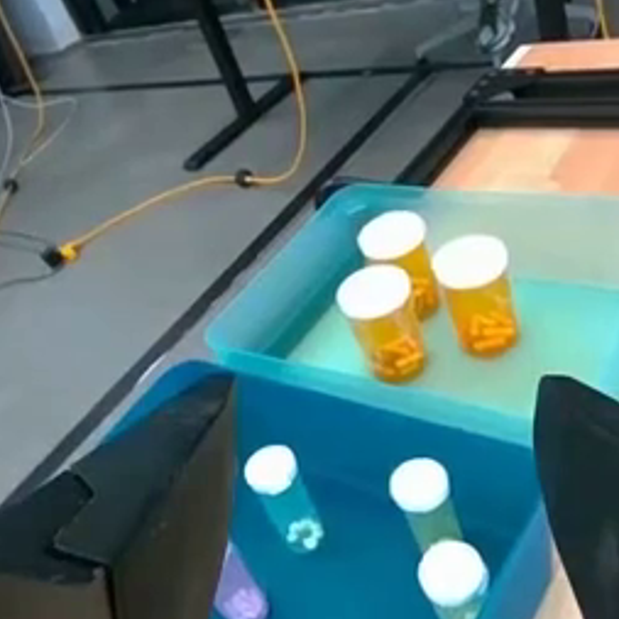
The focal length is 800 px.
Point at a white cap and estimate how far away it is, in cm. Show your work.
Location: (456, 573)
Endpoints: (419, 574), (485, 574)
Size in pixels = 485 − 419 = 66 px
Actual size ≈ 2.7 cm
Depth = focal length × actual size ÷ size in pixels = 800 × 2.7 ÷ 66 = 32.7 cm
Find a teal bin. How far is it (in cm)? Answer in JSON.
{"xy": [590, 243], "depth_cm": 51.2}
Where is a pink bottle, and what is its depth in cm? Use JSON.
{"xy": [238, 598], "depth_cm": 39.8}
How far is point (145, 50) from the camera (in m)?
4.847
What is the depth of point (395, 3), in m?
3.938
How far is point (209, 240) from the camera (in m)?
2.658
